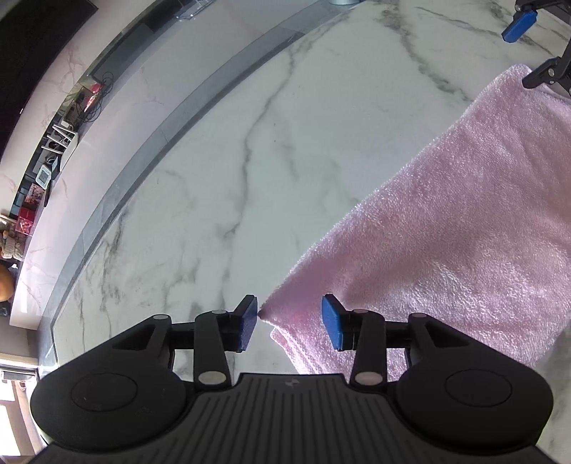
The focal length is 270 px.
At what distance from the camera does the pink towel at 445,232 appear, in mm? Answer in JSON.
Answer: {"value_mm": 150}
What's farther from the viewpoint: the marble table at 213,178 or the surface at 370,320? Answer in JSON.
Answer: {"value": "marble table at 213,178"}
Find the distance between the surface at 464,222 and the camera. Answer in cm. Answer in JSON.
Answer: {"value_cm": 14.7}
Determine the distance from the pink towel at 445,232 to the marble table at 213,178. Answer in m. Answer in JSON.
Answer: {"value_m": 0.227}
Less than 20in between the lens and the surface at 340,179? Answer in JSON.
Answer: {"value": true}
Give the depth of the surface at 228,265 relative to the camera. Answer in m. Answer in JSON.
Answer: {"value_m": 0.232}
